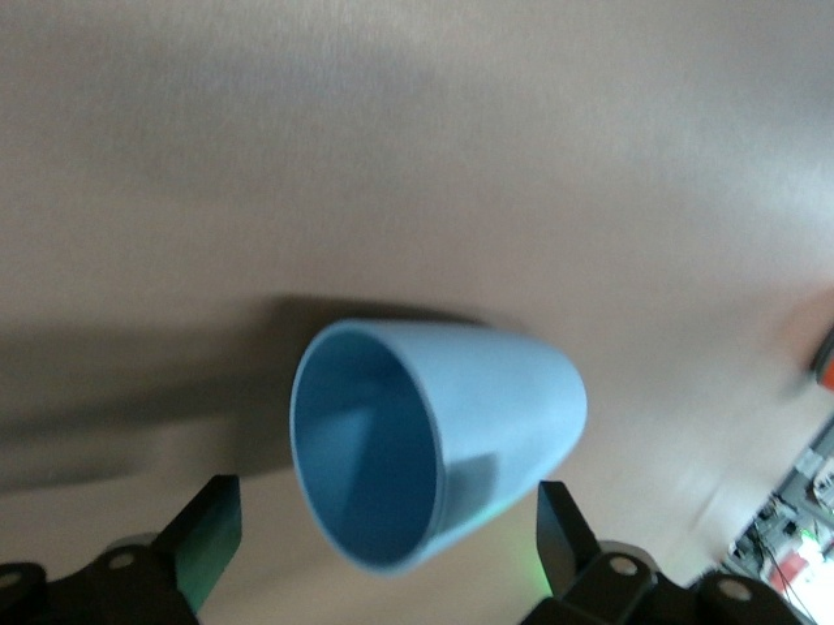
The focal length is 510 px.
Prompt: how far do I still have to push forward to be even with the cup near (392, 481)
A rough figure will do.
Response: 3 cm or so.

